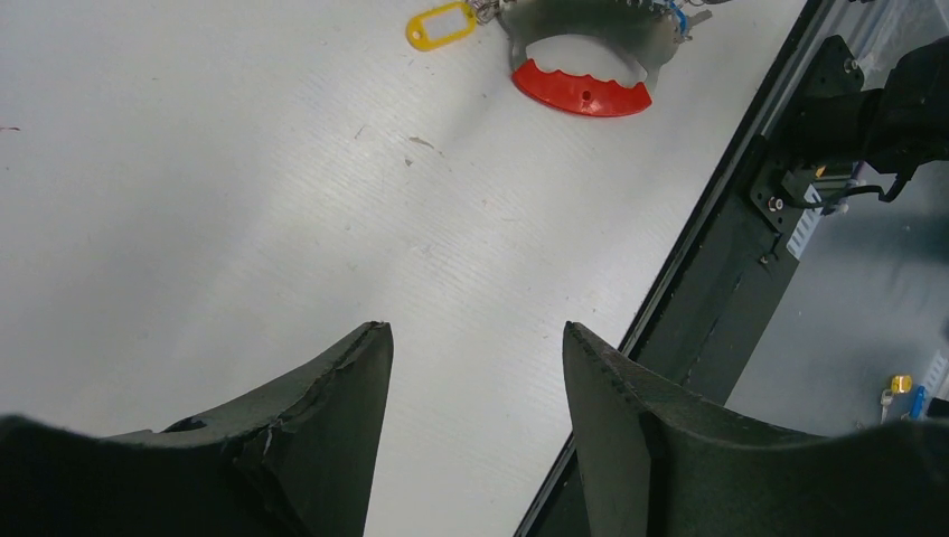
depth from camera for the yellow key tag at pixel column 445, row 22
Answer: That's 0.324 metres.
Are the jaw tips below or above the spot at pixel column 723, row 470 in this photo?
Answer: The jaw tips appear above the spot at pixel column 723, row 470 in the photo.
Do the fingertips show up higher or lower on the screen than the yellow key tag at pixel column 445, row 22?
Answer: In the picture, the fingertips appear lower than the yellow key tag at pixel column 445, row 22.
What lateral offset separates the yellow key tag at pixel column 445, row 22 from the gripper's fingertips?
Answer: It comes to 0.024 metres to the left.
